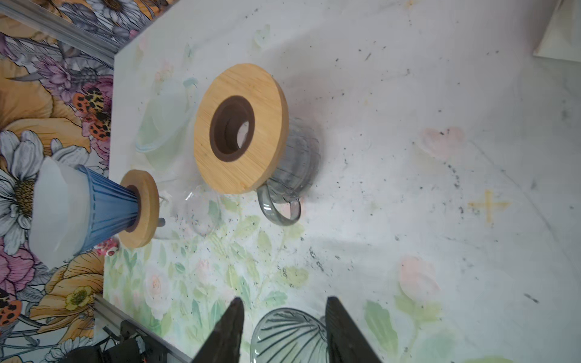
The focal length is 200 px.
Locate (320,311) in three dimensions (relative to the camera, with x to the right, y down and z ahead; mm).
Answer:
(45, 142, 258)

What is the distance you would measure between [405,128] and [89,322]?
949 mm

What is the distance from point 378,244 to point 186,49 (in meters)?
0.510

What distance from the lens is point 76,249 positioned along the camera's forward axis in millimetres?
206

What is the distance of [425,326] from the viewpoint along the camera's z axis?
20.2 centimetres

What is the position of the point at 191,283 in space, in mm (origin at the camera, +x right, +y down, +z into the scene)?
(-181, 165, 395)

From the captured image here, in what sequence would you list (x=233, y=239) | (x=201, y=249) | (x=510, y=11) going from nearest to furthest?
(x=510, y=11) → (x=233, y=239) → (x=201, y=249)

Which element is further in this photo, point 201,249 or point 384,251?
point 201,249

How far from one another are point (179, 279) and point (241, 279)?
0.171m

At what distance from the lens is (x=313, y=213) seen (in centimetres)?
26.9

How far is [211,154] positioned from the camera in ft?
0.709

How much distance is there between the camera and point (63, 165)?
209mm

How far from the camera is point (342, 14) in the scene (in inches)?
10.21

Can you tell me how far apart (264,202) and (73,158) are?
73.6 cm

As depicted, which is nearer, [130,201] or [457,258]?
[457,258]

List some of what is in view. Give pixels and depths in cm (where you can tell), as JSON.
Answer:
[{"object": "clear glass vessel", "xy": [198, 216]}, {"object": "round wooden collar", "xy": [141, 207], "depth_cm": 25.8}, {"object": "dripper", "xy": [108, 206], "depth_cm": 22.5}]

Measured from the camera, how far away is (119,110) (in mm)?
602

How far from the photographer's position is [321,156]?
0.873 ft
